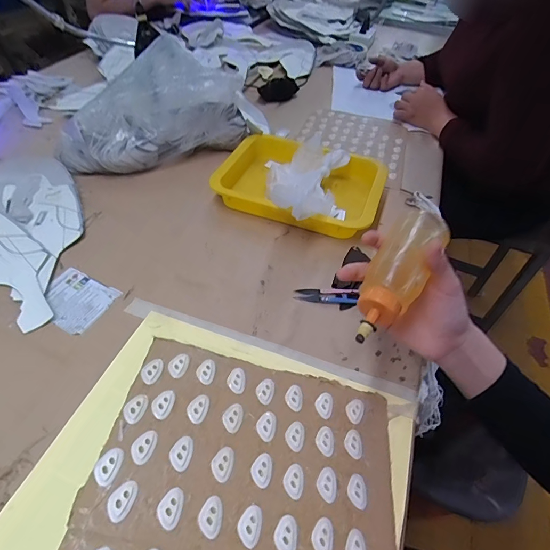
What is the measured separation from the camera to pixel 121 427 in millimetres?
295

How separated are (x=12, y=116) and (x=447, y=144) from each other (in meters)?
0.897

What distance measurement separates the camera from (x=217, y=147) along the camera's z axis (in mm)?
671

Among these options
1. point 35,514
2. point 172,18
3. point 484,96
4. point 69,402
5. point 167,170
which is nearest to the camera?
point 35,514

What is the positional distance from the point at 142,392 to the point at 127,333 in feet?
0.391

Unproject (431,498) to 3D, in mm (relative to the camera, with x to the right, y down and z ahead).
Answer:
(282, 401, 666)

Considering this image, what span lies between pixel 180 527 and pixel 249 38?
4.260 feet

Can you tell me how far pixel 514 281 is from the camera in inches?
41.65

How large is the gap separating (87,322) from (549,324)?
4.823 ft

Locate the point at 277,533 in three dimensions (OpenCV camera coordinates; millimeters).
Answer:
(2, 192, 276)

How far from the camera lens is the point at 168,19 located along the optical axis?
3.971ft

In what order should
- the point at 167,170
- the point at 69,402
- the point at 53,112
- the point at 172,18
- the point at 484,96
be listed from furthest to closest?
the point at 172,18
the point at 484,96
the point at 53,112
the point at 167,170
the point at 69,402

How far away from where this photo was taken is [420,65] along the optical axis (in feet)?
3.244

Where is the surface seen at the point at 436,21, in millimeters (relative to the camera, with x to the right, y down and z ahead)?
(596, -933, 1366)

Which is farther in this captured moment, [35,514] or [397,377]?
[397,377]

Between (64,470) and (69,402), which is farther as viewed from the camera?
(69,402)

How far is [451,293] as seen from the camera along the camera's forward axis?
13.19 inches

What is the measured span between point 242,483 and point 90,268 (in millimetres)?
331

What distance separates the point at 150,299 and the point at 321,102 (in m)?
0.784

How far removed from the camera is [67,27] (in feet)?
1.925

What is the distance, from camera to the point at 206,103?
0.621 metres

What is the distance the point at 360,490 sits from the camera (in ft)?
1.022
